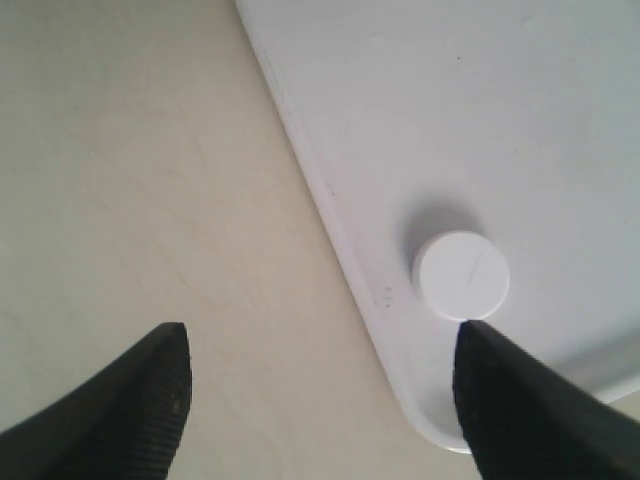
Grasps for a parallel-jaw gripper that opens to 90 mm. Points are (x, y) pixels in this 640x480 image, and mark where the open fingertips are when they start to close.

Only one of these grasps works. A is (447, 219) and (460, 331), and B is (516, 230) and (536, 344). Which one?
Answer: A

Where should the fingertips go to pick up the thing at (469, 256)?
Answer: [[444, 208], [469, 340]]

